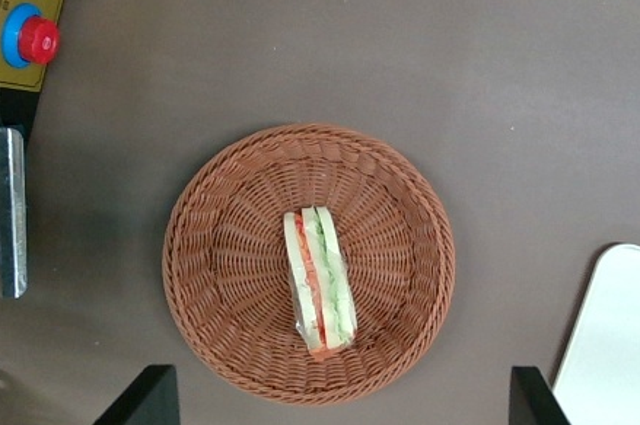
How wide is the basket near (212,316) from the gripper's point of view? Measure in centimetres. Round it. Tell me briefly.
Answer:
To fit around the basket near (212,316), the fingers should spread 29cm.
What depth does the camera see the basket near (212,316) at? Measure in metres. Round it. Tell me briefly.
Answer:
From the lens, the basket near (212,316) is about 0.60m away.
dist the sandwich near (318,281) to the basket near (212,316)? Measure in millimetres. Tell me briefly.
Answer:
Measured point to point, the sandwich near (318,281) and the basket near (212,316) are 144mm apart.
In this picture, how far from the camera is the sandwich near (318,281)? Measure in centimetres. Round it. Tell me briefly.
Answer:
The sandwich near (318,281) has a depth from the camera of 54cm.
